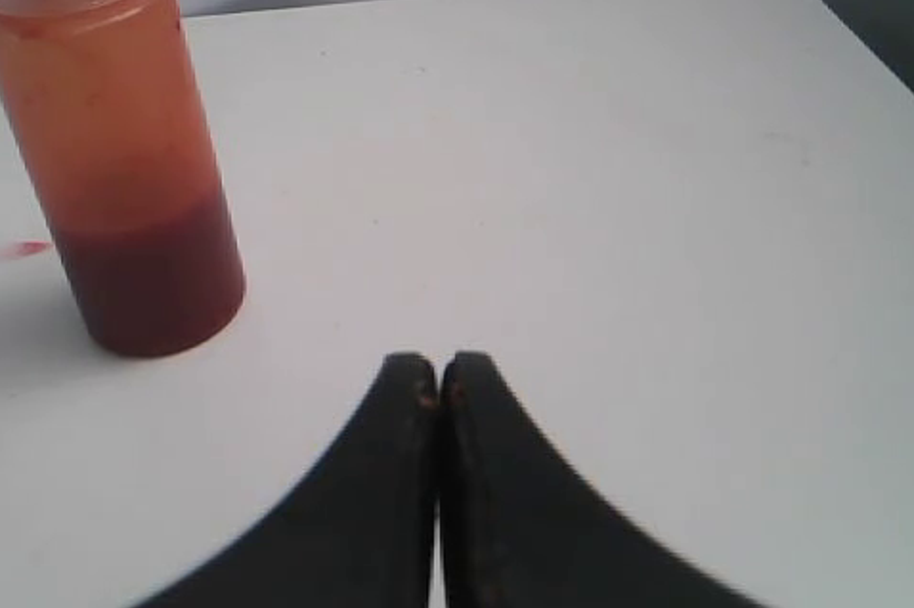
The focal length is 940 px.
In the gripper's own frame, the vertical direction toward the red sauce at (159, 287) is down.
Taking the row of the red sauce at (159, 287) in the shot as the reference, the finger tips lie below it.
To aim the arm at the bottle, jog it 115 mm to the left and 18 mm up.
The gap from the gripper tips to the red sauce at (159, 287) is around 282 mm.
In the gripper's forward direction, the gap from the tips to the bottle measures 219 mm.
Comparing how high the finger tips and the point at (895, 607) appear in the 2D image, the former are higher.
